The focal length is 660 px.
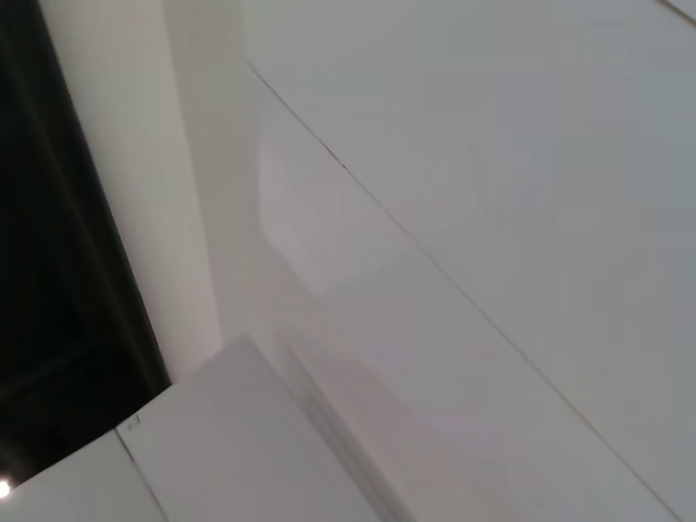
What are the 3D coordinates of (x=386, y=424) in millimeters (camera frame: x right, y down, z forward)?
(54, 280, 1144)

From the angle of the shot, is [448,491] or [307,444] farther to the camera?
[307,444]

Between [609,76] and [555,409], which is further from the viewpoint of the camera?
[555,409]

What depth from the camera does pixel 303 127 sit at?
829 millimetres

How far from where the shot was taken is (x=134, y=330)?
2456 millimetres

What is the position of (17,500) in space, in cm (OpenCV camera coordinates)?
(-66.7, 46.9, 131.1)

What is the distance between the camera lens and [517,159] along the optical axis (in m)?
0.550

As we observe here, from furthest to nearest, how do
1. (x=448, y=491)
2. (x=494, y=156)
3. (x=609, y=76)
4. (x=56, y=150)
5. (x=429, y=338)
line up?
(x=56, y=150) > (x=448, y=491) > (x=429, y=338) > (x=494, y=156) > (x=609, y=76)

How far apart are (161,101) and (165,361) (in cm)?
173.9

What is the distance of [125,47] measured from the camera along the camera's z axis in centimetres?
123.3

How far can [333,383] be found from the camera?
4.164 ft

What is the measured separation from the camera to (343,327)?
1069 millimetres

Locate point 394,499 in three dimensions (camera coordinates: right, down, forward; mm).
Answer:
(77, 472, 1321)

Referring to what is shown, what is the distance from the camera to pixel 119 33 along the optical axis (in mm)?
1223

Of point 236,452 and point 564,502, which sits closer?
point 564,502

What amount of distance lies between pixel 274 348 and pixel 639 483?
0.962m

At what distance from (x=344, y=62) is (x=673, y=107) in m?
0.363

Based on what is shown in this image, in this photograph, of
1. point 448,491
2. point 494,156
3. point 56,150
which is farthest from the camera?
point 56,150

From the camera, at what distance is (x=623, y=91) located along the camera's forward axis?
1.433 feet

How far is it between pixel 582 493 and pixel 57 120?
5.679 feet

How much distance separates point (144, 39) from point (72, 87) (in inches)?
30.32

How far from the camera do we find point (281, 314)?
1315mm

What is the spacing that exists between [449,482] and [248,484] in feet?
1.555
